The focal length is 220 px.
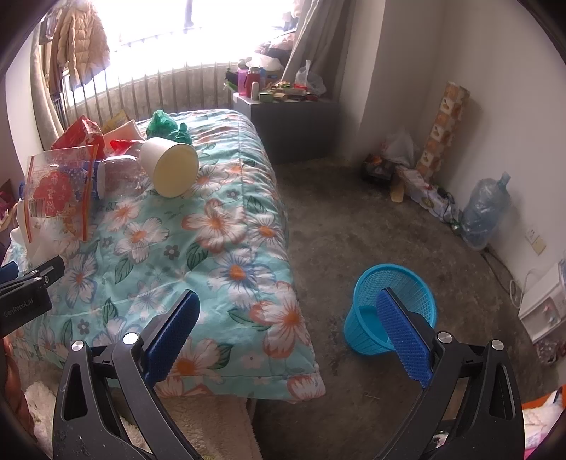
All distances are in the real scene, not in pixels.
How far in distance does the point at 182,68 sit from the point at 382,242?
7.785ft

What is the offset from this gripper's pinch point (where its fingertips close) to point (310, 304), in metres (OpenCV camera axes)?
(0.072, 0.205, 0.582)

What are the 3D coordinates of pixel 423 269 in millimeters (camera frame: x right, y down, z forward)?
(604, 165, 837)

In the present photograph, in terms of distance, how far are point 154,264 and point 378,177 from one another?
1.261 m

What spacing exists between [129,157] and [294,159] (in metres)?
1.168

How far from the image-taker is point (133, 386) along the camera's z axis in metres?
0.039

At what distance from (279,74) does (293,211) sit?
44.50 inches

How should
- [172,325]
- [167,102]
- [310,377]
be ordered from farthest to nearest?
[167,102]
[310,377]
[172,325]

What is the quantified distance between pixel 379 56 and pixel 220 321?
1406mm

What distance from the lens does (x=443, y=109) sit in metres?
0.920

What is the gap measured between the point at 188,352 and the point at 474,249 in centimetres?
144.3

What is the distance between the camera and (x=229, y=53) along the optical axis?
1.628m

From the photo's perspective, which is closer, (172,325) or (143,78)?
(172,325)

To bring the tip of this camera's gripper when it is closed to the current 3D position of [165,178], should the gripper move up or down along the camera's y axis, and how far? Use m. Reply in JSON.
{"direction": "up", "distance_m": 0.105}

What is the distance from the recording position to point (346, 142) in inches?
52.84

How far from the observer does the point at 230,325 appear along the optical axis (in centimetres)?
17.5

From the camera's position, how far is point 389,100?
110.3 centimetres

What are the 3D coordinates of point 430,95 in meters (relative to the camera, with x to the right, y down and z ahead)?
(1.037, -1.014, 1.110)

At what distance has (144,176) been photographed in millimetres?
301

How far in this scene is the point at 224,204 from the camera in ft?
0.853

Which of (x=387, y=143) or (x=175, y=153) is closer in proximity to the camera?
(x=175, y=153)

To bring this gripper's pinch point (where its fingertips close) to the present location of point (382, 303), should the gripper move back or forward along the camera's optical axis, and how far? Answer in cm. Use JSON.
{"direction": "back", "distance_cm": 2.9}

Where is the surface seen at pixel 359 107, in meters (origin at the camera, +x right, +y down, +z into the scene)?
(0.436, -0.776, 1.143)

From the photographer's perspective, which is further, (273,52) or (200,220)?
(273,52)

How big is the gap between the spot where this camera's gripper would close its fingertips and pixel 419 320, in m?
0.076

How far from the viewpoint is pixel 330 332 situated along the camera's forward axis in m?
0.646

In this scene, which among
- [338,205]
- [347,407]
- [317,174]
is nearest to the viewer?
[347,407]
